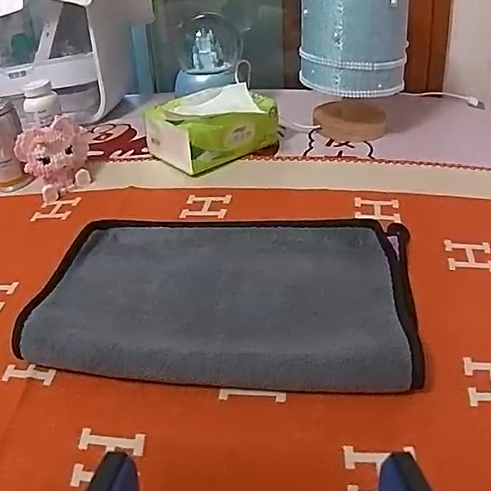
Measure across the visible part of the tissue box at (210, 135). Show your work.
Real span ≈ 16.2 cm
Opposite edges: (146, 139), (279, 131)
Apparent span = √((279 - 146)² + (139 - 131)²) = 133 px
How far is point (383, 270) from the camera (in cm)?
43.0
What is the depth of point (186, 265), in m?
0.449
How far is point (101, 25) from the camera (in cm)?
63.2
